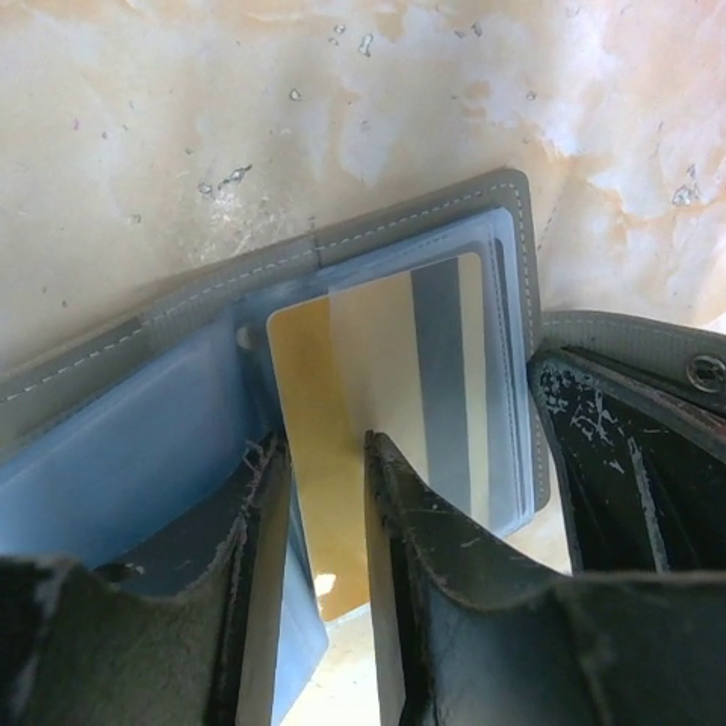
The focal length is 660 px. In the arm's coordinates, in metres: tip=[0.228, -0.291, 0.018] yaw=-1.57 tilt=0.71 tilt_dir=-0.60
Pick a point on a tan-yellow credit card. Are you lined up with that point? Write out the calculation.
Tan-yellow credit card: pixel (380, 344)
Spot straight below the gripper: (322, 447)
Offset right in the image ≈ 0.014 m
Offset up in the image ≈ 0.024 m
Image right, in the arm's axes = (cos(yaw), sin(yaw)) = (cos(-1.57), sin(-1.57)) = (0.001, -1.000)
Image up, in the arm's axes = (-sin(yaw), cos(yaw)) = (1.000, 0.001)
Move = offset right · image right + offset up · image up = 0.014 · (0.001, -1.000) + 0.024 · (1.000, 0.001) = (0.024, -0.014) m
Goal = tip + move = (0.228, -0.291) + (0.024, -0.014) = (0.252, -0.305) m
Length of the move = √(0.024² + (-0.014)²) = 0.028 m
Lined up (within 0.02 m)? 0.028 ≥ 0.02, so no
